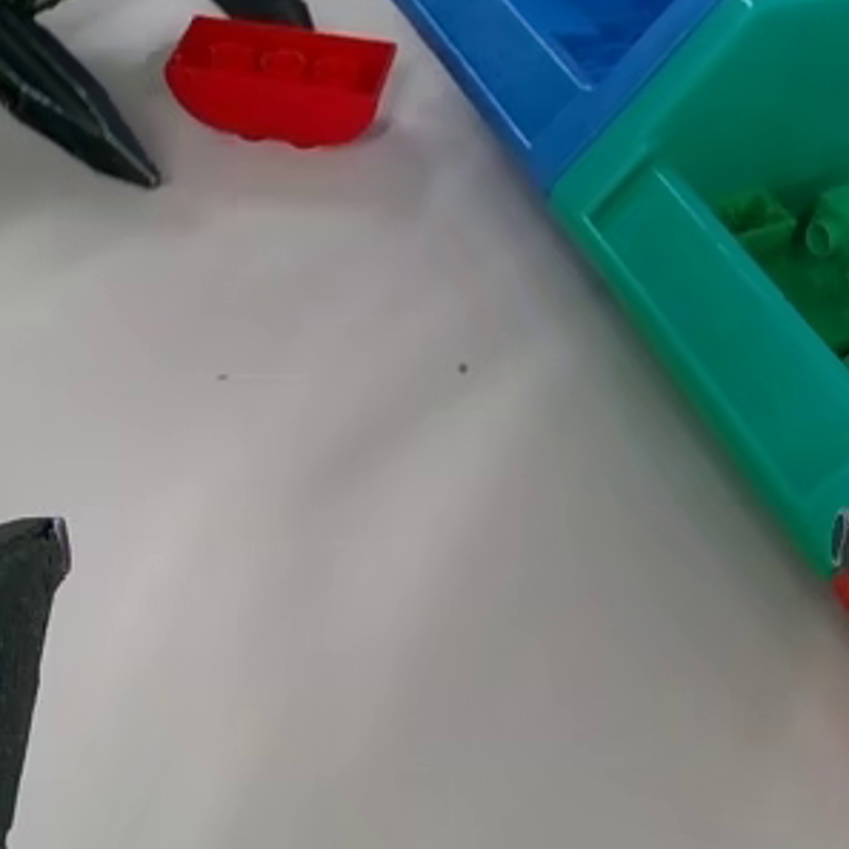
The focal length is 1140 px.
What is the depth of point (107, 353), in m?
0.28
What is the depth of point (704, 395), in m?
0.24
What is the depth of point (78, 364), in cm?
28.1
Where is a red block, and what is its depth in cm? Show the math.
Position in the image: (258, 81)
Edge pixels: (166, 67), (378, 100)
Apparent size = √((378 − 166)² + (100 − 67)²) = 215 px
Real size ≈ 6.1 cm
Distance = focal length × real size ÷ apparent size = 1140 × 6.1 ÷ 215 = 32.3 cm
